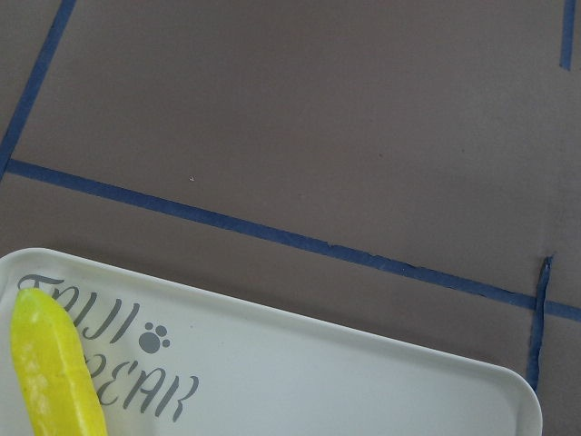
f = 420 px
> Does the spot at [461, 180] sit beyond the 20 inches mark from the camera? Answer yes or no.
no
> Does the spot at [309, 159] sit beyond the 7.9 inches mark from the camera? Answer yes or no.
yes
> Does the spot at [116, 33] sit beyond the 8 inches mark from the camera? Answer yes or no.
yes
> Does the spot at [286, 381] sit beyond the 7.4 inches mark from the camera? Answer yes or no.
yes
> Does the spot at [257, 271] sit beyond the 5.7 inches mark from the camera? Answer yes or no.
yes
